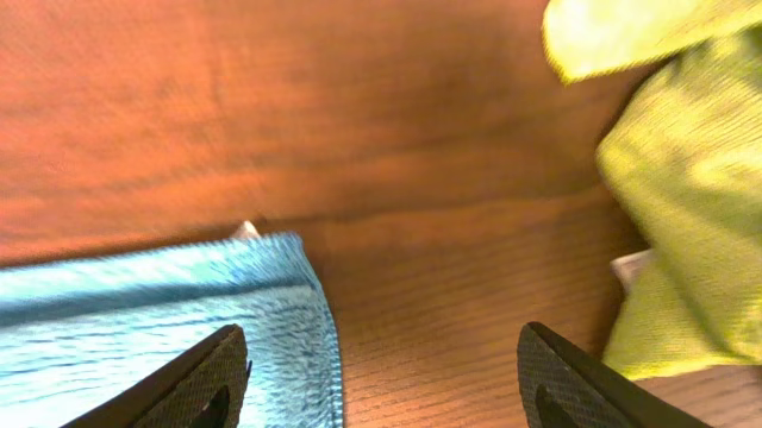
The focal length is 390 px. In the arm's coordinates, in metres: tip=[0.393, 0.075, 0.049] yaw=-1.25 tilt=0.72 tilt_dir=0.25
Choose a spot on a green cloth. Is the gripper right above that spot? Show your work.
Green cloth: pixel (681, 148)
Spot straight below the gripper: (368, 343)
Offset right in the image ~ 0.131 m
Offset up in the image ~ 0.080 m
Image right, in the arm's axes = (cos(yaw), sin(yaw)) = (cos(-1.25), sin(-1.25)) = (0.315, -0.949)
Image up, in the arm's axes = (-sin(yaw), cos(yaw)) = (0.949, 0.315)
Move = offset right * image right + offset up * image up = 0.131 * (0.315, -0.949) + 0.080 * (0.949, 0.315) = (0.117, -0.099) m
Goal = tip + move = (0.393, 0.075) + (0.117, -0.099) = (0.510, -0.024) m
Length of the move = sqrt(0.117**2 + (-0.099)**2) = 0.153 m
Lined up (within 0.02 m)? 0.153 >= 0.02, so no
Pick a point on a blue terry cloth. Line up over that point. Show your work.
Blue terry cloth: pixel (104, 315)
Spot straight below the gripper: (368, 343)
Offset right in the image ~ -0.102 m
Offset up in the image ~ 0.010 m
Image right, in the arm's axes = (cos(yaw), sin(yaw)) = (cos(-1.25), sin(-1.25)) = (0.315, -0.949)
Image up, in the arm's axes = (-sin(yaw), cos(yaw)) = (0.949, 0.315)
Move = offset right * image right + offset up * image up = -0.102 * (0.315, -0.949) + 0.010 * (0.949, 0.315) = (-0.023, 0.100) m
Goal = tip + move = (0.393, 0.075) + (-0.023, 0.100) = (0.370, 0.175) m
Length of the move = sqrt((-0.023)**2 + 0.100**2) = 0.103 m
Lined up before the move (within 0.02 m)? 0.103 >= 0.02, so no
